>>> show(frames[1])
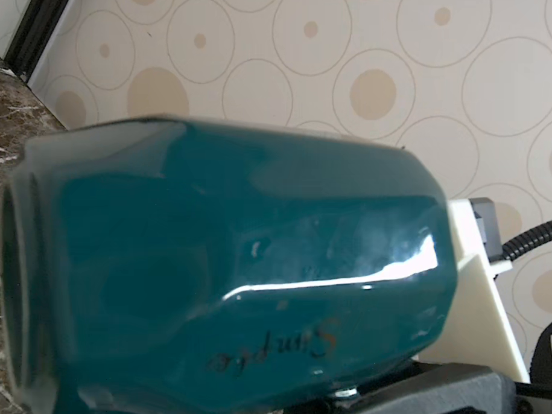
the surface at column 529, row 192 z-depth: 503 millimeters
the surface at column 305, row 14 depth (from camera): 535 millimeters
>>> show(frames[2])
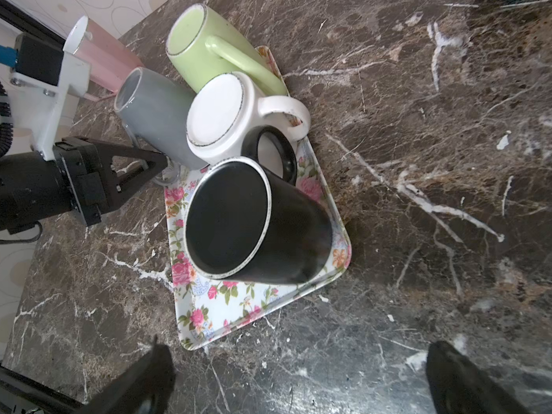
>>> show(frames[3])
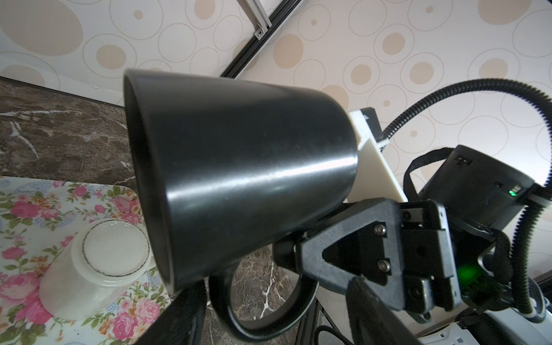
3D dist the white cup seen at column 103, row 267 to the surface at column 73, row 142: 285 millimeters
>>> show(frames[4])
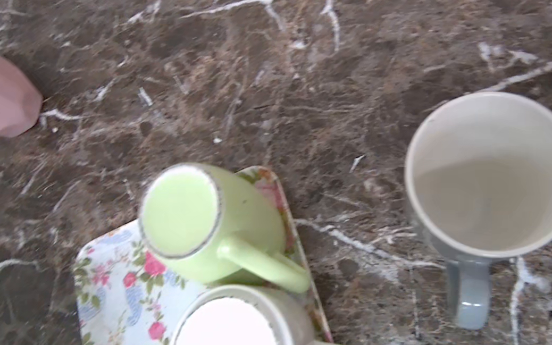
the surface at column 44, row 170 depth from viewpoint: 410 millimeters
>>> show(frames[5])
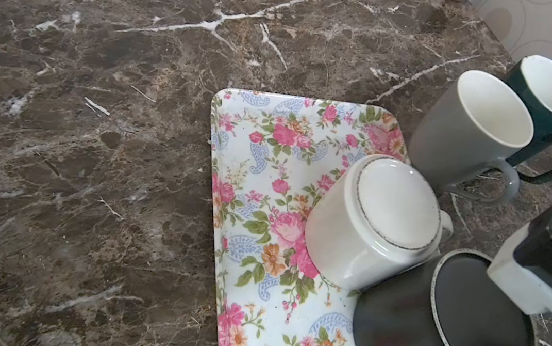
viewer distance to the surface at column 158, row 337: 242 millimeters
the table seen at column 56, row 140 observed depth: 288 millimeters
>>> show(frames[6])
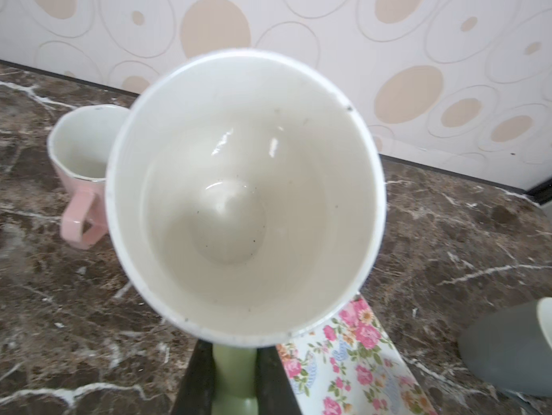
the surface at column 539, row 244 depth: 577 millimeters
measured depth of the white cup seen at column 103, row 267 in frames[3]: 216 millimeters
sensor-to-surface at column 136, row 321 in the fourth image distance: 318 millimeters
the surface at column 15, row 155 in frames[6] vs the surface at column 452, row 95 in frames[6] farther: the surface at column 452, row 95 in frames[6]
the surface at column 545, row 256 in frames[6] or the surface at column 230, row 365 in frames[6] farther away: the surface at column 545, row 256 in frames[6]
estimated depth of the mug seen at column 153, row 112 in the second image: 292 millimeters
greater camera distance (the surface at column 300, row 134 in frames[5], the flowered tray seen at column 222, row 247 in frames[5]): the surface at column 300, row 134 in frames[5]
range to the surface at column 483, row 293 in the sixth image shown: 455 millimeters
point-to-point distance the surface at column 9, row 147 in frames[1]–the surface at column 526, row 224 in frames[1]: 637 millimeters
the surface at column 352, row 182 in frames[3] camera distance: 116 millimeters
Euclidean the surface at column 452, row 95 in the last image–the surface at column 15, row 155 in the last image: 657 millimeters
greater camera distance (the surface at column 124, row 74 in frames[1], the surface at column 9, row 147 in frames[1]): the surface at column 124, row 74 in frames[1]
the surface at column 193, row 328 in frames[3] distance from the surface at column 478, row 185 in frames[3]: 226 millimeters
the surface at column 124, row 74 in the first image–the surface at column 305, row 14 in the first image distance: 284 millimeters
